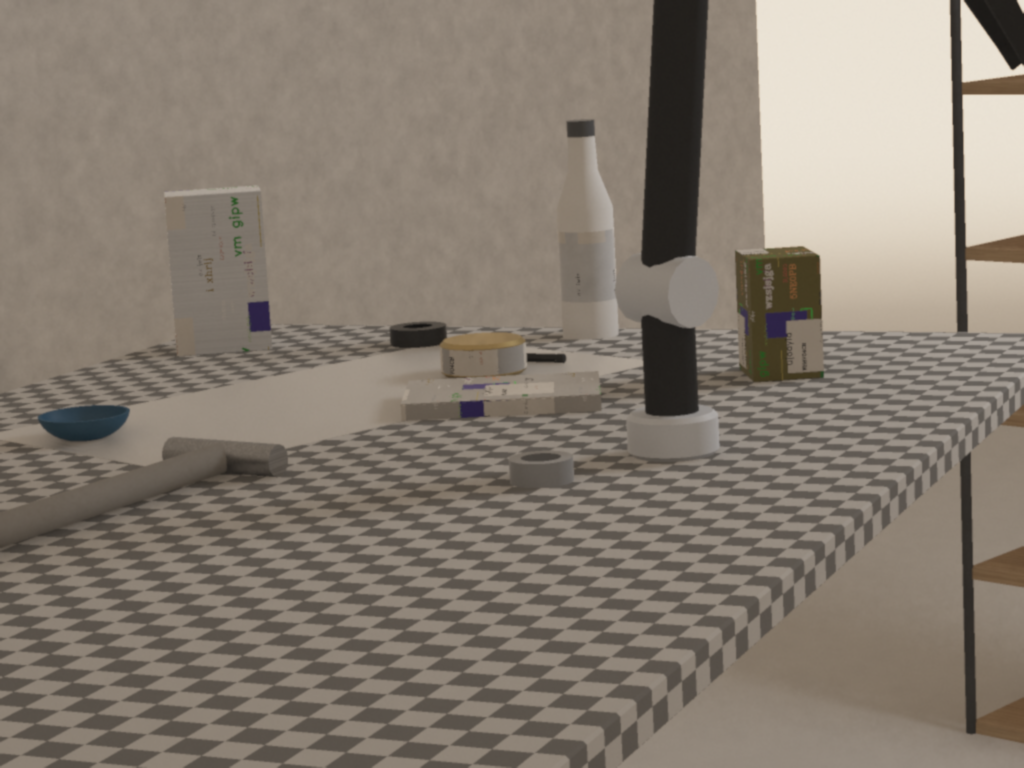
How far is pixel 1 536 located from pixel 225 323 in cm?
88.5

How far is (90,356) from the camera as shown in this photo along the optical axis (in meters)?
5.819

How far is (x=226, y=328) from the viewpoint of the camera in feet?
8.599

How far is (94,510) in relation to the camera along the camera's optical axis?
1842 millimetres

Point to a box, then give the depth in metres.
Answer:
[779,313], 2.265 metres

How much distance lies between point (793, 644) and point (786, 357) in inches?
80.27

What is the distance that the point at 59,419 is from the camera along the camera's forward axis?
2202 mm

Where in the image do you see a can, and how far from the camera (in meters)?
(483, 355), 2.359 meters

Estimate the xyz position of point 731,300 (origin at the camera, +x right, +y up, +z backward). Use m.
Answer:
(0.687, 0.261, -7.585)

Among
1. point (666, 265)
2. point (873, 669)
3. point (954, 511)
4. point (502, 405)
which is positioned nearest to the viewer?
point (666, 265)

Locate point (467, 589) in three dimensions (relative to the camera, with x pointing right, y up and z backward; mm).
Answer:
(-29, -134, -1585)

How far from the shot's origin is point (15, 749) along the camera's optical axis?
1.305 meters

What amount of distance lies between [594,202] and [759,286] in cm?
34.9

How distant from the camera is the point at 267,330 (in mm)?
2628

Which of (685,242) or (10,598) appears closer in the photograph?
(10,598)

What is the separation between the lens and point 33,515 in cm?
178.5

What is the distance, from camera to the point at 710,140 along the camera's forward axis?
7.446 meters

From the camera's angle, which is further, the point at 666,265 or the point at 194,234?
the point at 194,234

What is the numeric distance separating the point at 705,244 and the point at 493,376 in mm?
5228
